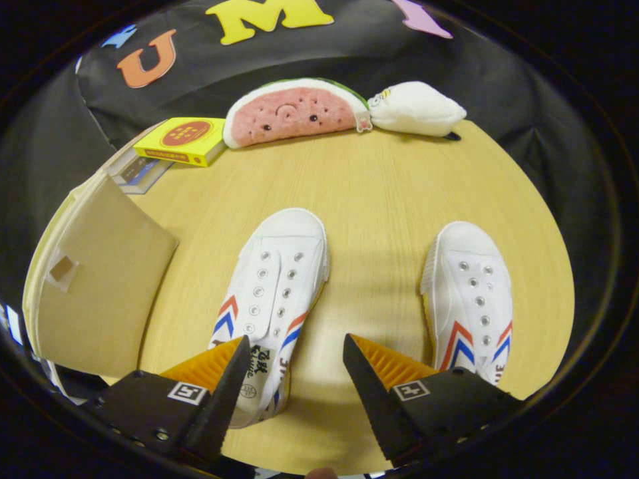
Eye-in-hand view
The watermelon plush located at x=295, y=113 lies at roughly 31.7 cm from the camera.
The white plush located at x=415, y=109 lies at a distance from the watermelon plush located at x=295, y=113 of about 21.6 cm.
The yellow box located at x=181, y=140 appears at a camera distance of 37.6 cm.
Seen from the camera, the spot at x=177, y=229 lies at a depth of 29.3 cm.
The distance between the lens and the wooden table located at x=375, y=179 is 29.4 cm.
